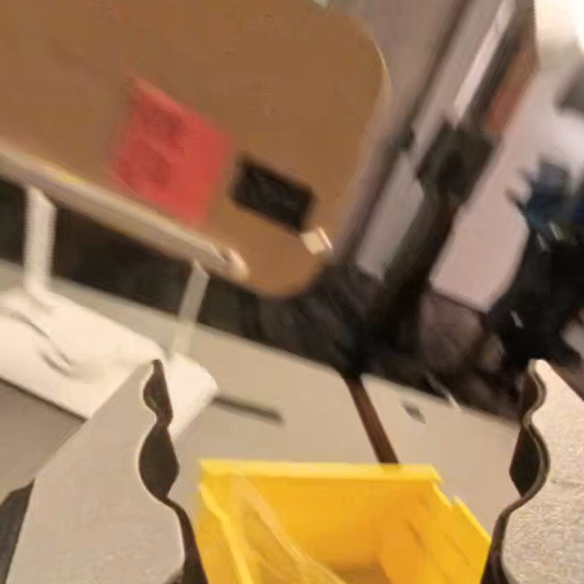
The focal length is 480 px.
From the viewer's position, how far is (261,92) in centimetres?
46.4

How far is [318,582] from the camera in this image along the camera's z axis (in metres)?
0.265

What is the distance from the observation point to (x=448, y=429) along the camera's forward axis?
0.688 metres

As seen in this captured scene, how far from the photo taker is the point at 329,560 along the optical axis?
36.7 centimetres

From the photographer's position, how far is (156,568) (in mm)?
67

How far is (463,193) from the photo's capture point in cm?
224.3

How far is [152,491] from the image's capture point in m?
0.091

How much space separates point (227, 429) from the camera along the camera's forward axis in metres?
0.498
